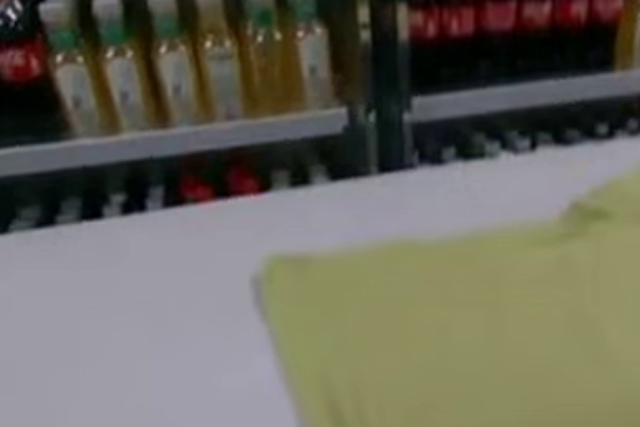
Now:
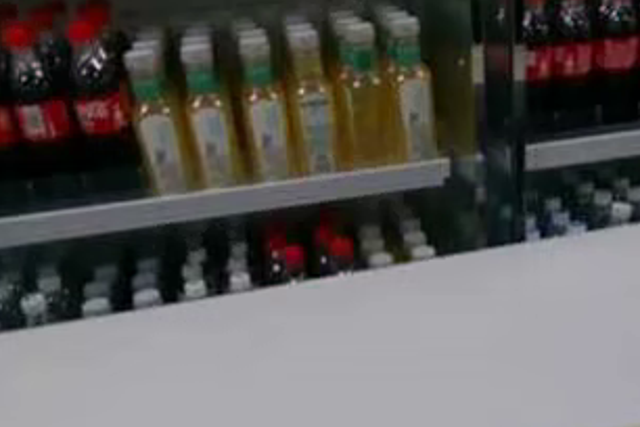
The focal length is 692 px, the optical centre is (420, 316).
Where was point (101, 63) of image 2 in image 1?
[16, 14]
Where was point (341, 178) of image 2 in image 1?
[247, 125]
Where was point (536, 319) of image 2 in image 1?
[367, 233]
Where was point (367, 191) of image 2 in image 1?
[272, 137]
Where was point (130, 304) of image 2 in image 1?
hidden
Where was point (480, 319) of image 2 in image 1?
[323, 233]
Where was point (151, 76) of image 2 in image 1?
[65, 27]
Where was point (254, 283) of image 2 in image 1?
hidden
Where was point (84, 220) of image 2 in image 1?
[6, 161]
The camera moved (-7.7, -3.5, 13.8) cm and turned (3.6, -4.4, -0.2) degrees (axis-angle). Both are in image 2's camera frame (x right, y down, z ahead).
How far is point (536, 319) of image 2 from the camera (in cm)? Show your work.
Match in image 1: (367, 233)
Lens distortion: small
Corrected for the turn = (367, 233) rotated by (-3.6, 4.4, 0.2) degrees = (421, 277)
Parallax in x = 421 - 536 = -115 px
Pixels from centre = 421 - 420 = 1 px
Depth = (focal length × move right - pixels from centre × move ahead) / parallax = (692 × (-7.7) - 1 × 13.8) / (-115) = (-5328.4 - 13.8) / (-115) = -5342.2 / (-115) = 46.5 cm
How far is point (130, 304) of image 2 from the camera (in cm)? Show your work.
Match in image 1: hidden, so can't triangulate
Estimated depth ≈ 107.1 cm
